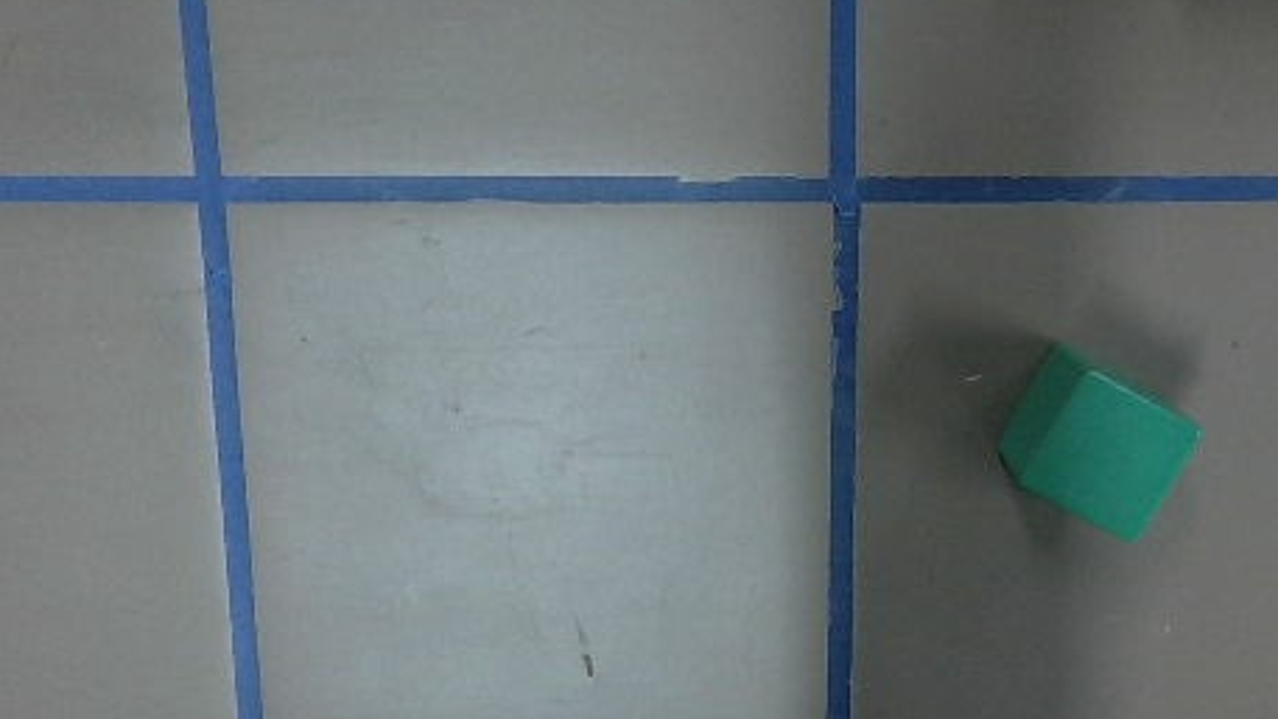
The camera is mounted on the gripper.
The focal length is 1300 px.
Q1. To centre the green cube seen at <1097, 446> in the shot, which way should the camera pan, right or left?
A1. right

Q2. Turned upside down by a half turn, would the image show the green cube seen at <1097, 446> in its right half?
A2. no

